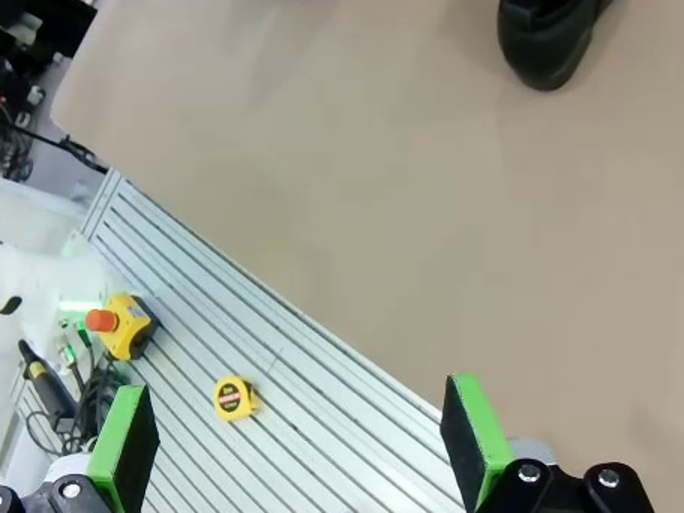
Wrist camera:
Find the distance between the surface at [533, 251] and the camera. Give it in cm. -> 44.5 cm from the camera.
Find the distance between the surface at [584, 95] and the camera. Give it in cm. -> 44.1 cm from the camera.
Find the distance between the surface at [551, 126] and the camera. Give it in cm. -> 45.3 cm from the camera.
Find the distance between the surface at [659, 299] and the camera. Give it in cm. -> 38.7 cm from the camera.
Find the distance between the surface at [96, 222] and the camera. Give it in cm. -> 95.3 cm from the camera.
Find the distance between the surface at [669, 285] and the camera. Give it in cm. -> 38.4 cm from the camera.
